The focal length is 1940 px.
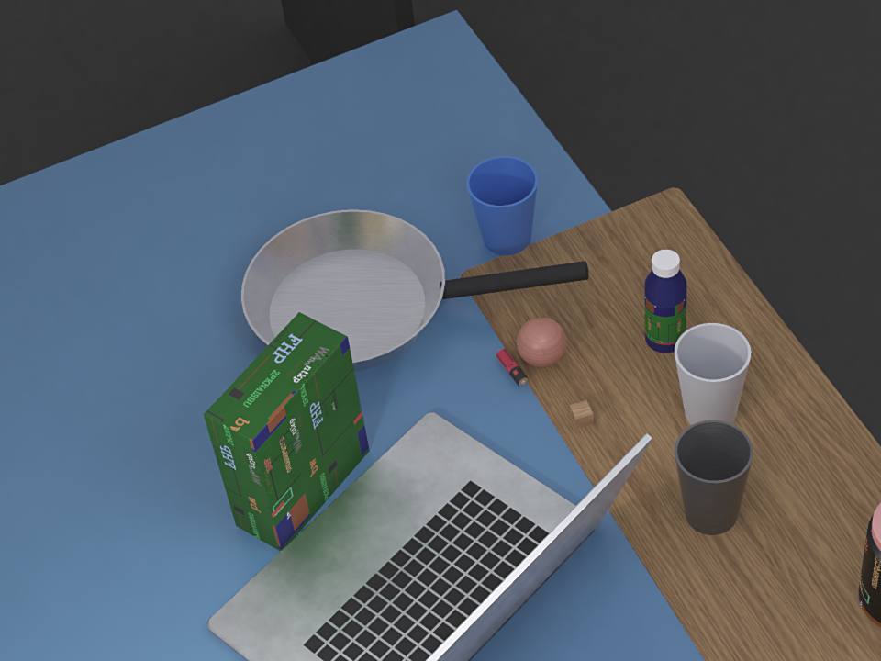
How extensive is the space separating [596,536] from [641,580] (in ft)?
0.240

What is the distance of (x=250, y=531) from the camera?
210.1cm

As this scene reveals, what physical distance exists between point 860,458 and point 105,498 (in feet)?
2.723

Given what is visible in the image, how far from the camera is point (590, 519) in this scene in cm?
195.1

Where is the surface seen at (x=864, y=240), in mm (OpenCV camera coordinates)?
(759, -160, 3474)

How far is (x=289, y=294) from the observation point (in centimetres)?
232.2

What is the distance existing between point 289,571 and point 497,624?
0.243 meters

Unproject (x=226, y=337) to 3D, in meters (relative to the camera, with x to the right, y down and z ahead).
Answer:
(-0.253, 0.008, 2.292)

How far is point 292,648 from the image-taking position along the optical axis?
6.554 ft

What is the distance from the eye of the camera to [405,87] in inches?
100.07

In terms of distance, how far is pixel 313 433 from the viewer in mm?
2037

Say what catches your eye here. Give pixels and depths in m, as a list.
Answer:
- pan (366, 281): 2.324 m
- bottle (664, 302): 2.151 m

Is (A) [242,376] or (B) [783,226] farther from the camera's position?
(B) [783,226]

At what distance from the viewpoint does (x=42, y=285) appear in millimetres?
2371

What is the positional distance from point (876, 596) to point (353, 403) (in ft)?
1.903

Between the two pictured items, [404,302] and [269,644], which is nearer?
[269,644]

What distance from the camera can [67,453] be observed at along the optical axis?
2.201m
